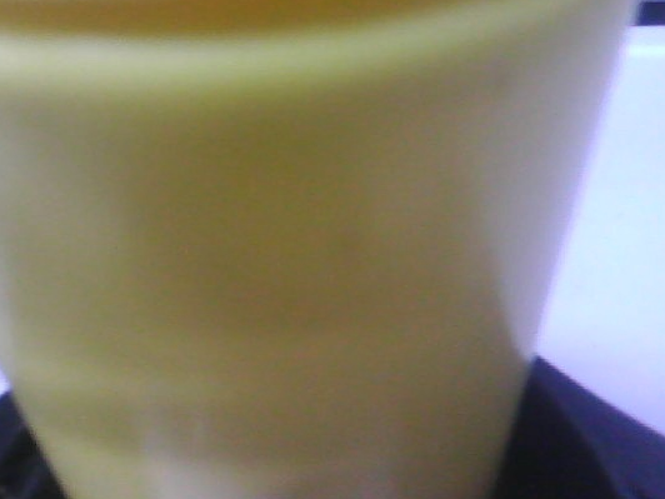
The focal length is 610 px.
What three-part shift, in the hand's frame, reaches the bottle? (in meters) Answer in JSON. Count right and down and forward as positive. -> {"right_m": -0.007, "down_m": -0.050, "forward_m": -0.034}
